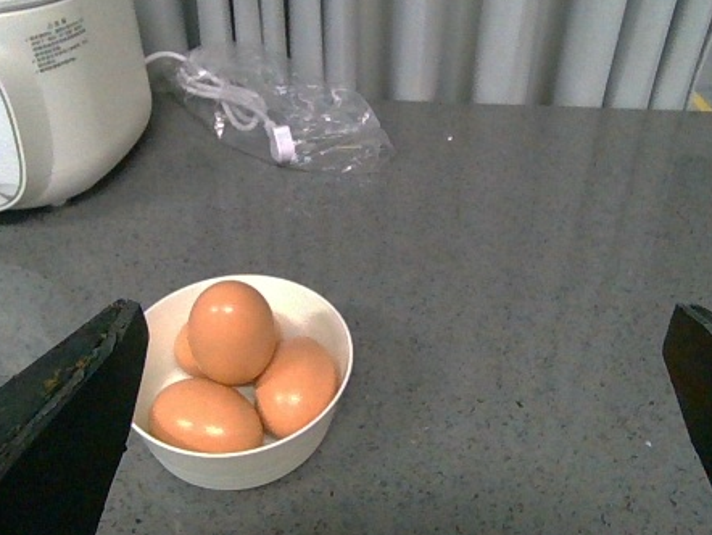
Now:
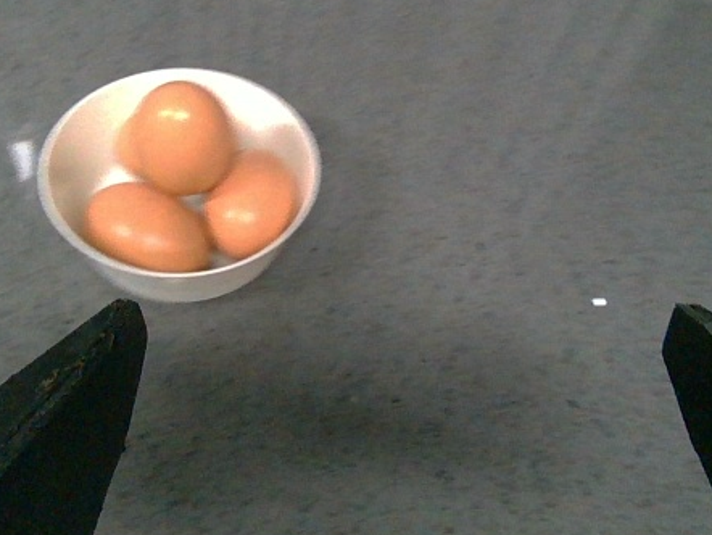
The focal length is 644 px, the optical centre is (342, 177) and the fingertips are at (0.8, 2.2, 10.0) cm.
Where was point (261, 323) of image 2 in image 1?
[318, 503]
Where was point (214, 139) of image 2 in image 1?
[258, 330]
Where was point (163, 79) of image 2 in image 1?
[211, 283]
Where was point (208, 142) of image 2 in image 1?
[253, 332]
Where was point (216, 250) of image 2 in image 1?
[269, 432]
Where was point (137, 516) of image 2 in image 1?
out of view
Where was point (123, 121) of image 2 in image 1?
[179, 326]
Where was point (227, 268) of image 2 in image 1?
[279, 443]
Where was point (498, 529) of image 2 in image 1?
out of view
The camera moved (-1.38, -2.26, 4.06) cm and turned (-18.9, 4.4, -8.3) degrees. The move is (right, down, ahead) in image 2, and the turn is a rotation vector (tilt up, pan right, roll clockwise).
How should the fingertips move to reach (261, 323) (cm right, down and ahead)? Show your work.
In image 1: (318, 503)
Lens distortion: small
Without the rotation = (318, 503) rotated by (18.9, -4.4, 8.3) degrees = (245, 260)
Parallax in y = 260 - 323 = -63 px
Pixels from centre = 260 - 177 = 83 px
Depth = (focal length × move down - pixels from centre × move ahead) / parallax = (644 × (-2.26) - 83 × 4.06) / (-63) = (-1455.44 - 336.98) / (-63) = -1792.42 / (-63) = 28.5 cm
Right of the camera = (x - centre x) × depth / focal length = (261 - 342) × 28.5 / 644 = -3.6 cm
Down from the camera = (y - centre y) × depth / focal length = (323 - 177) × 28.5 / 644 = 6.5 cm
From the fingertips = (right, down, depth) - fingertips = (-3.6, 6.5, 28.5) - (0.8, 2.2, 10.0) = (-4.4, 4.3, 18.5) cm
Between the fingers? no
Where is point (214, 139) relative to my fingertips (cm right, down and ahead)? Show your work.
In image 1: (258, 330)
Lens distortion: small
Without the rotation = (258, 330) rotated by (18.9, -4.4, 8.3) degrees = (203, 99)
Parallax in y = 99 - 139 = -40 px
Pixels from centre = 99 - 177 = -78 px
Depth = (focal length × move down - pixels from centre × move ahead) / parallax = (644 × (-2.26) - (-78) × 4.06) / (-40) = (-1455.44 - (-316.68)) / (-40) = -1138.76 / (-40) = 28.5 cm
Right of the camera = (x - centre x) × depth / focal length = (214 - 342) × 28.5 / 644 = -5.7 cm
Down from the camera = (y - centre y) × depth / focal length = (139 - 177) × 28.5 / 644 = -1.7 cm
From the fingertips = (right, down, depth) - fingertips = (-5.7, -1.7, 28.5) - (0.8, 2.2, 10.0) = (-6.5, -3.9, 18.5) cm
Between the fingers? no
